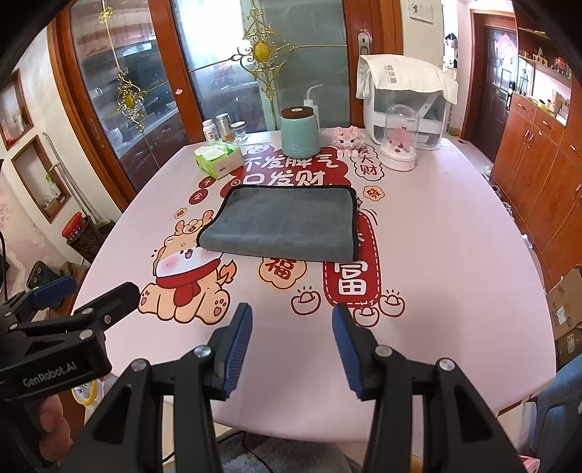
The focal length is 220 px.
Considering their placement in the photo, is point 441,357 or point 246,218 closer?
point 441,357

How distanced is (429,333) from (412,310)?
4.6 cm

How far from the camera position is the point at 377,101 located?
500mm

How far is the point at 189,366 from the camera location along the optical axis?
0.068 meters

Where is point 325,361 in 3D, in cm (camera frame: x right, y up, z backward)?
(4.5, -15.0, -27.2)

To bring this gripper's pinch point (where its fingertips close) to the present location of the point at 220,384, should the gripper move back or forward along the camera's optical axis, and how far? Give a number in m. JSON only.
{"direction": "back", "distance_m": 0.062}

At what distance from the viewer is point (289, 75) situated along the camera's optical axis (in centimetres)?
63.3

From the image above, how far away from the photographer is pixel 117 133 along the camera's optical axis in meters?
1.056

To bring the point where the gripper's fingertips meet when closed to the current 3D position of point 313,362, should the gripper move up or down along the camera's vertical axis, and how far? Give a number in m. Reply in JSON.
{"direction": "down", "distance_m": 0.115}

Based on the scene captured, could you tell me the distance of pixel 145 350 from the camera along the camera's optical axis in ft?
0.984

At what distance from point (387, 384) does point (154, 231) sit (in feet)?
1.909

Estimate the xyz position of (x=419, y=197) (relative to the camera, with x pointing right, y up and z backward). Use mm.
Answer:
(298, 122, -448)

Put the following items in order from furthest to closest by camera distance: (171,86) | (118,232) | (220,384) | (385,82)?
1. (171,86)
2. (118,232)
3. (385,82)
4. (220,384)

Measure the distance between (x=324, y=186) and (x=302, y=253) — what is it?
18.4cm

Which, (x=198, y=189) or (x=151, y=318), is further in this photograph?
(x=198, y=189)

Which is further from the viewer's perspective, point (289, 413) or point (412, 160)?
point (412, 160)

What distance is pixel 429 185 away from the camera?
1.553ft

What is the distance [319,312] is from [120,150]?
5.199 feet

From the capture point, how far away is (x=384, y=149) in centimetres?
51.7

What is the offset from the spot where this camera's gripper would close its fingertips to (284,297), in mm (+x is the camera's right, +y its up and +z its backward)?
(-12, -36, -212)

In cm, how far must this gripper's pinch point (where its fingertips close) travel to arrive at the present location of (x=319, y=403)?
19.6

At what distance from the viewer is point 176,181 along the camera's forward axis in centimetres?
63.6

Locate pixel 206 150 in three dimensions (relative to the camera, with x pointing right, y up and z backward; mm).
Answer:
(-257, 298, -585)

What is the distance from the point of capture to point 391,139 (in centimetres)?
48.5

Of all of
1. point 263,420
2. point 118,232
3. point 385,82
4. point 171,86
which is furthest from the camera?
point 171,86

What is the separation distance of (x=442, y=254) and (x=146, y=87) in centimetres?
124.8

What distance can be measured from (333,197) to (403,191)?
180 mm
